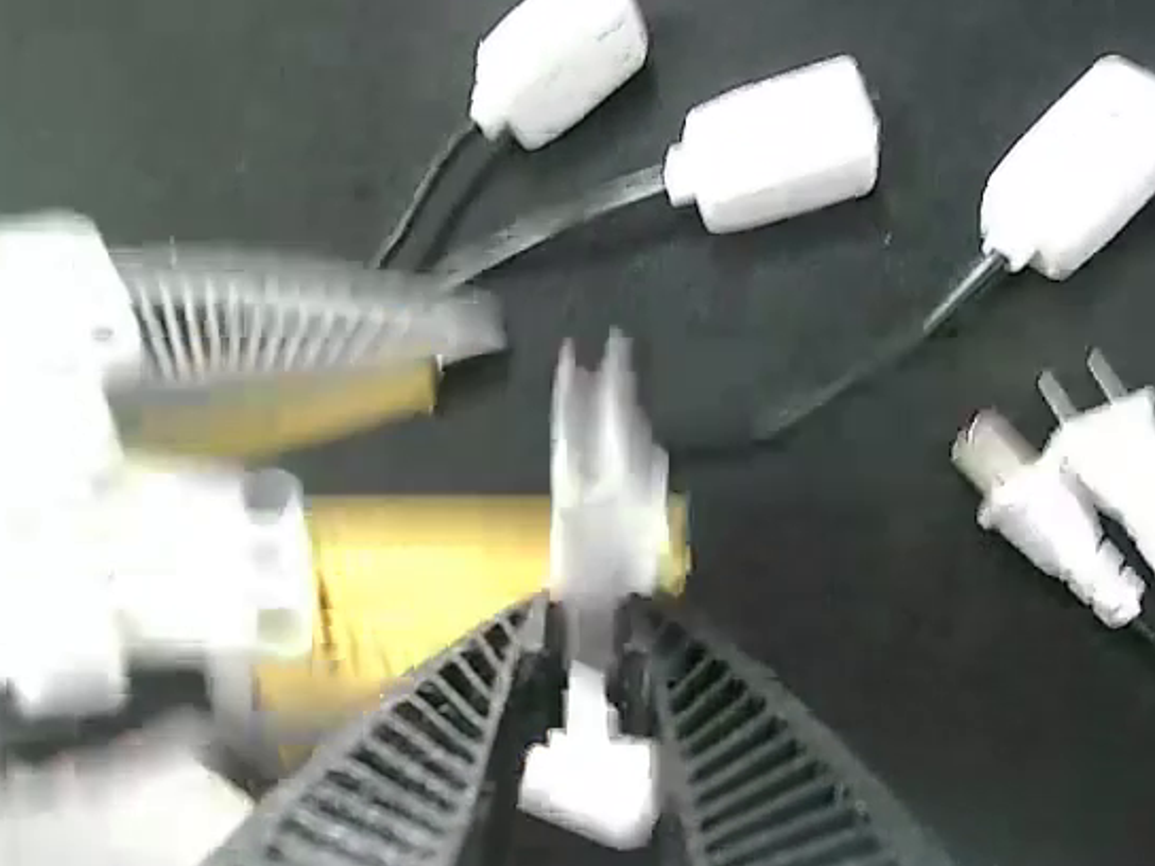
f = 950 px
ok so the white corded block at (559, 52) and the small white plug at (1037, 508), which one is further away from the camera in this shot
The white corded block, I'd say.
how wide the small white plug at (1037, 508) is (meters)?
0.018 meters, roughly.
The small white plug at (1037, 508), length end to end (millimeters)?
About 53 millimeters.
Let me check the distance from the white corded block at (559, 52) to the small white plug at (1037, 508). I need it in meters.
The distance is about 0.169 meters.
